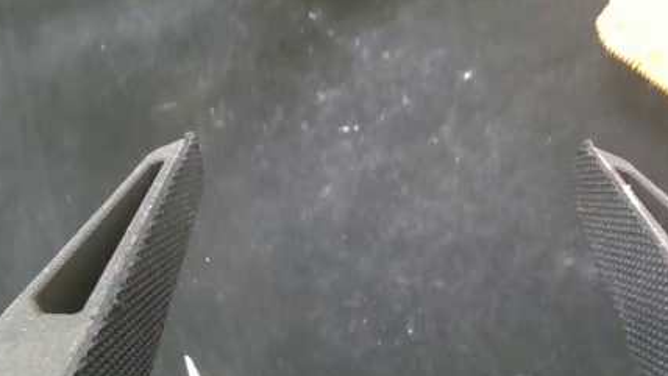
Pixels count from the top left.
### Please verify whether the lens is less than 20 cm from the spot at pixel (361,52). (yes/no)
No.

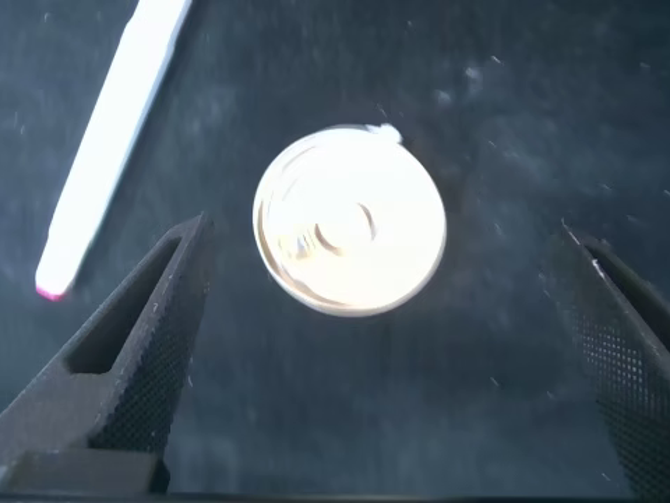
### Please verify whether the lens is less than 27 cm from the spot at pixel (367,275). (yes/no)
Yes.

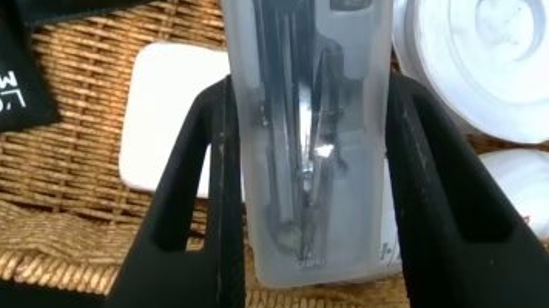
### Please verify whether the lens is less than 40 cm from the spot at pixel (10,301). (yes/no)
Yes.

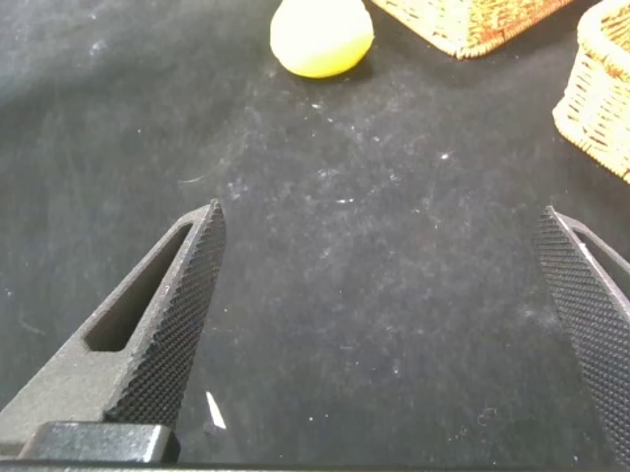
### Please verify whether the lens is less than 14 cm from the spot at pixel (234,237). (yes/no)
No.

